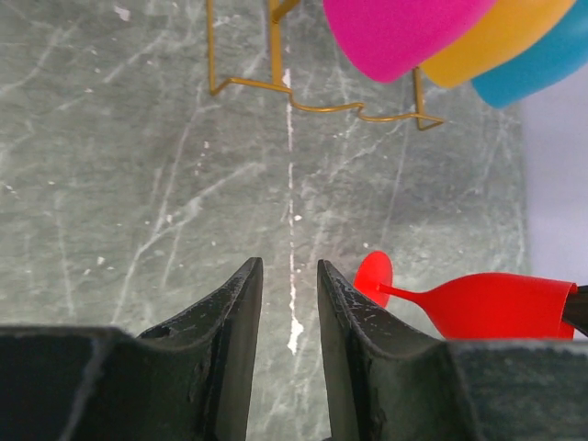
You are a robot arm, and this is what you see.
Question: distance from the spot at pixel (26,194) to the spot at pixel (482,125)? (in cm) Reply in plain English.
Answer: The distance of the spot at pixel (26,194) from the spot at pixel (482,125) is about 70.8 cm.

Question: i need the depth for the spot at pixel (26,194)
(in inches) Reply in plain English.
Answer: The spot at pixel (26,194) has a depth from the camera of 10.7 in.

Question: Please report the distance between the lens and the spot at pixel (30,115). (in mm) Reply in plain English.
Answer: The camera is separated from the spot at pixel (30,115) by 276 mm.

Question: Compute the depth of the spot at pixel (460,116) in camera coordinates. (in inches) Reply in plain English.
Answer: From the lens, the spot at pixel (460,116) is about 24.8 in away.

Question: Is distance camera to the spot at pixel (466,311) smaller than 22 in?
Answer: Yes.

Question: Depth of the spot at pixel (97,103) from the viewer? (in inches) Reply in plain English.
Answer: From the viewpoint of this photo, the spot at pixel (97,103) is 12.0 in away.

